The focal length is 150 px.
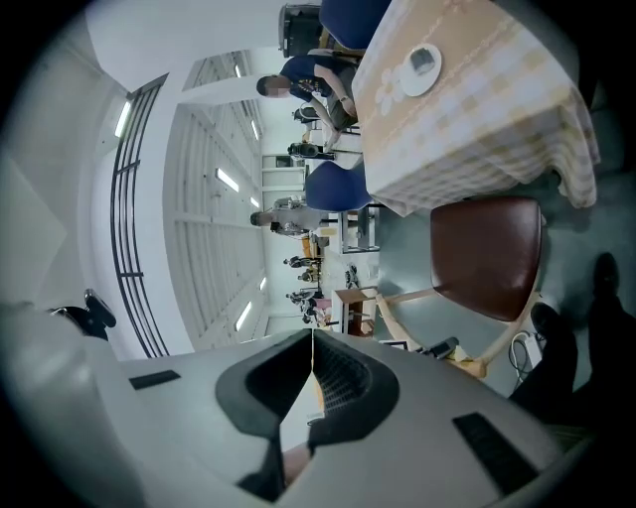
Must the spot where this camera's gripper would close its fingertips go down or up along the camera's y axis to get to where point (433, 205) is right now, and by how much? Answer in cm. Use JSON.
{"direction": "up", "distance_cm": 28.4}

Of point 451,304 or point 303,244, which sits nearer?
point 451,304

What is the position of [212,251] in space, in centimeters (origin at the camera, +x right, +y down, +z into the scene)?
(-204.0, -12.7, 266.5)

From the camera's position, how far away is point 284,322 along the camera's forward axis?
575.4cm

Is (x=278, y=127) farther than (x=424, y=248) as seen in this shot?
Yes

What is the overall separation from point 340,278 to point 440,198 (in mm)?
3579

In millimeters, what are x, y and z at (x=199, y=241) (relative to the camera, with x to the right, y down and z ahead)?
(-2003, -284, 2236)

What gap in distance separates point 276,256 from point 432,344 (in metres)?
5.350

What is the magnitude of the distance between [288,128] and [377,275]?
595.4cm

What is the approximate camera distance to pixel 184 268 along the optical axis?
1825 mm

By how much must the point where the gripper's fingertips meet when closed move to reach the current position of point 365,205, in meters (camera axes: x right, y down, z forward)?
(0.385, -0.439, 0.942)

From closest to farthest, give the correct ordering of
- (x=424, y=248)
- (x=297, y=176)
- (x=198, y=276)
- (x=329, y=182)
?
1. (x=424, y=248)
2. (x=329, y=182)
3. (x=198, y=276)
4. (x=297, y=176)

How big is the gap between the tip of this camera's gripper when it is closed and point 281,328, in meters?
6.089

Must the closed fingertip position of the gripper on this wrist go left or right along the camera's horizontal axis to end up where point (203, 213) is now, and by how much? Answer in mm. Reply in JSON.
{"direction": "left", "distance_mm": 2037}

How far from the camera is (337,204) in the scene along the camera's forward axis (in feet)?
3.648

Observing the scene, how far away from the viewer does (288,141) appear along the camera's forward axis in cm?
465.6

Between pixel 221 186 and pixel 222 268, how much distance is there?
1.917 meters

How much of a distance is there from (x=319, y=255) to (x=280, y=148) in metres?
4.336

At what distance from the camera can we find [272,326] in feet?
18.086

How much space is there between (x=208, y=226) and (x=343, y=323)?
290.4cm

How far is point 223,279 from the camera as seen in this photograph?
3045 mm

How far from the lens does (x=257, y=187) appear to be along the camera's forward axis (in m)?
4.940

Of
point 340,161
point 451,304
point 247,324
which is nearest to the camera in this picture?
point 451,304

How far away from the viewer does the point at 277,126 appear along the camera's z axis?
445.1cm

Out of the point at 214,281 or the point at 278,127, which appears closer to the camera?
the point at 214,281

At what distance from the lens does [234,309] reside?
334.3 cm

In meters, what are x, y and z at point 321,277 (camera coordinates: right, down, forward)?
(0.290, 0.794, 6.021)
